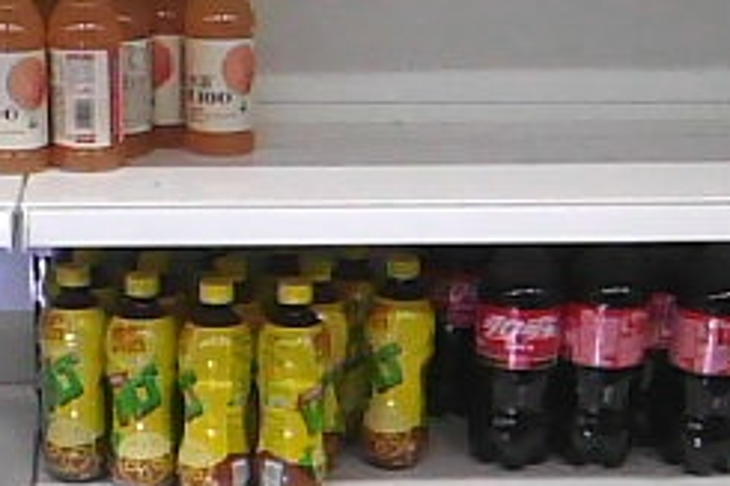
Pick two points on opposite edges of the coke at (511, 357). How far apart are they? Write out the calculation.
True size ≈ 7.7 cm
Opposite edges: (475, 355), (558, 361)
Size in pixels = √((558 − 475)² + (361 − 355)²) = 83 px
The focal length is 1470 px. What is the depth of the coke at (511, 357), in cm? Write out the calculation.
Distance from the camera = focal length × true size / size in pixels = 1470 × 7.7 / 83 = 136.4 cm
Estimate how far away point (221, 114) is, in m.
1.33
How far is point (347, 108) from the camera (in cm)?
149.2
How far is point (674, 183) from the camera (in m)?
1.25
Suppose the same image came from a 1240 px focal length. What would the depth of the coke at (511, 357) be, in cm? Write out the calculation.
Distance from the camera = focal length × true size / size in pixels = 1240 × 7.7 / 83 = 115.0 cm
